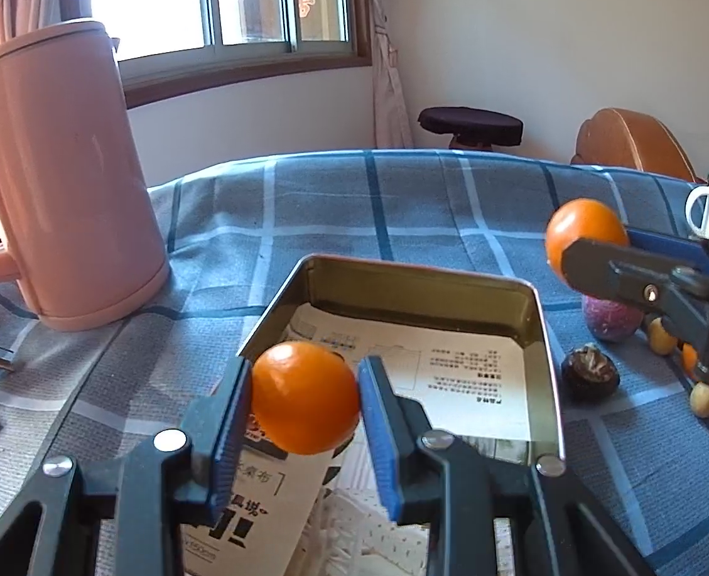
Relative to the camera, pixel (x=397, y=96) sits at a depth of 2.18 m.
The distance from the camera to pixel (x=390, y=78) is 2.12 m.
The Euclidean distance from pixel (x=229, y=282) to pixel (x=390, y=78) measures 2.26 m.
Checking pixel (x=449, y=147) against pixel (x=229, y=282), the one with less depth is pixel (x=229, y=282).
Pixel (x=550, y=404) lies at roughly 0.15 m from the camera.
